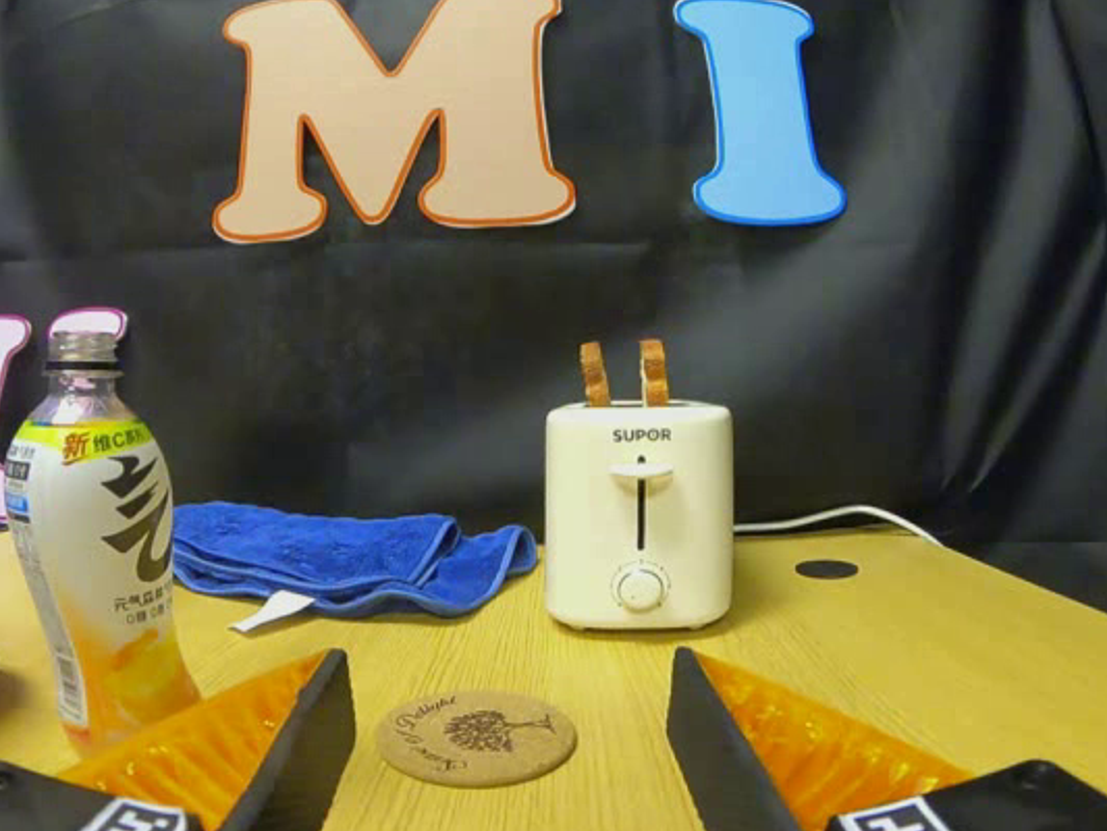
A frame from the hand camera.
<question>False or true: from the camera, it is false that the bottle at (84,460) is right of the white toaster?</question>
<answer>true</answer>
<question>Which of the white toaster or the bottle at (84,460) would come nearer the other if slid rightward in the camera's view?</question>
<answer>the bottle</answer>
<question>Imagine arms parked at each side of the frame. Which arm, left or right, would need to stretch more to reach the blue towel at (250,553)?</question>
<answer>right</answer>
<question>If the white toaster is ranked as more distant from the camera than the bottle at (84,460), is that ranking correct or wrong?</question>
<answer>correct</answer>
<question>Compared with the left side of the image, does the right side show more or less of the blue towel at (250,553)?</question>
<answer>less</answer>
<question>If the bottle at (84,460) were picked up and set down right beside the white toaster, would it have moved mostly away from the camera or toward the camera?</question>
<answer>away from the camera</answer>
